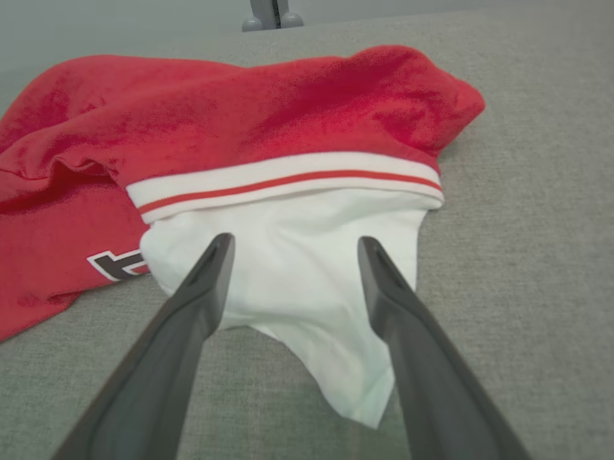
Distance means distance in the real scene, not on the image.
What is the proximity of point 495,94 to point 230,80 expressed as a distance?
17.2 cm

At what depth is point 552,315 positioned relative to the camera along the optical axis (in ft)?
0.44

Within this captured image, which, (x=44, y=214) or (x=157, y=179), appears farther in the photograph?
(x=44, y=214)

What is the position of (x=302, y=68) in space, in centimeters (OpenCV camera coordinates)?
(-0.2, -7.1, 13.6)

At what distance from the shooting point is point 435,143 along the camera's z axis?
0.16m

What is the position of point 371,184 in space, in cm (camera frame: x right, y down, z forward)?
(2.9, -2.1, 14.3)

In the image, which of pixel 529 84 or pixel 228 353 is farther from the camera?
pixel 529 84

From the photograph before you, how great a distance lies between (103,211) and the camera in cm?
15.4

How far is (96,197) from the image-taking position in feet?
0.51

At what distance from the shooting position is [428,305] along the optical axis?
0.456 ft

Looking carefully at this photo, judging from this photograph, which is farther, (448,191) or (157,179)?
(448,191)

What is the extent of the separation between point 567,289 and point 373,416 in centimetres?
10.3

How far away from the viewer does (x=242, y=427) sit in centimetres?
12.4

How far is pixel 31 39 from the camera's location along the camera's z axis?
0.58 meters

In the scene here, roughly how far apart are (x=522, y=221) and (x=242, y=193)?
0.14m

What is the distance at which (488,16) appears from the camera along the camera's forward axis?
0.27 m

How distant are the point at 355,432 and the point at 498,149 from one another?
0.540ft

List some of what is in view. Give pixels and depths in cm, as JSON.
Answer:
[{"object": "white panel", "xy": [302, 280], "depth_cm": 13.0}, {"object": "black-and-white printed letter", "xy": [115, 262], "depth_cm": 14.7}, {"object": "crumpled red knit garment", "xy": [83, 165], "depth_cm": 14.3}]
